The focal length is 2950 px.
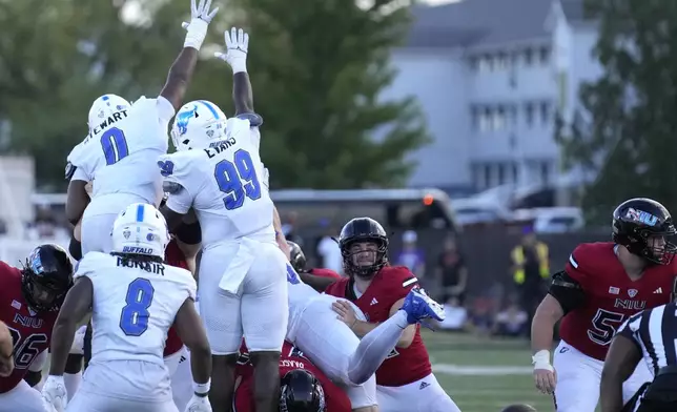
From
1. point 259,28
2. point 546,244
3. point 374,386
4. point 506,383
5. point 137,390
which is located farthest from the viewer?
point 259,28

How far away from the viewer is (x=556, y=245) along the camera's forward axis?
147ft

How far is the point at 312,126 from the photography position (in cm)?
7231

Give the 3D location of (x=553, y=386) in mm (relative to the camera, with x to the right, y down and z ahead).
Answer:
(1092, 916, 14992)

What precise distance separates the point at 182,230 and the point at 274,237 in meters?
0.59

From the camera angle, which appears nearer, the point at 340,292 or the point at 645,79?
the point at 340,292

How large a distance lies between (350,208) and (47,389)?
1540 inches

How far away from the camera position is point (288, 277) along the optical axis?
55.5 ft

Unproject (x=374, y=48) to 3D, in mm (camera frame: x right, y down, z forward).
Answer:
(898, -3893, 73125)

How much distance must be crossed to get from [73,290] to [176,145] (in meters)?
2.68

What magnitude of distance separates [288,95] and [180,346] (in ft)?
180

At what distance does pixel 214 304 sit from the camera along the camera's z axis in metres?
15.6

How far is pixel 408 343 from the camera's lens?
1622 cm

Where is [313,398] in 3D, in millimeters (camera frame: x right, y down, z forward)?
(-124, 971, 14859)

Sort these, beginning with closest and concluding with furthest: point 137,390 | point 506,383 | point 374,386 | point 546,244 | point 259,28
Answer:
point 137,390 < point 374,386 < point 506,383 < point 546,244 < point 259,28

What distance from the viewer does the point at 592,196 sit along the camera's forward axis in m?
47.4

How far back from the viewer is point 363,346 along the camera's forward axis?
15.3 m

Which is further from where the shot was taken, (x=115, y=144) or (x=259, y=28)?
(x=259, y=28)

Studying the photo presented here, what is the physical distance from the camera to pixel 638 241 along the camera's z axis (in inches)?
597

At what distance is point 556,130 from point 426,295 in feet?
123

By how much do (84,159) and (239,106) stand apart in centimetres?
141

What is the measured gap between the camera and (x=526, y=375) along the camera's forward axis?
29172 millimetres

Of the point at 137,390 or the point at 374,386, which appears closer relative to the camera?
the point at 137,390
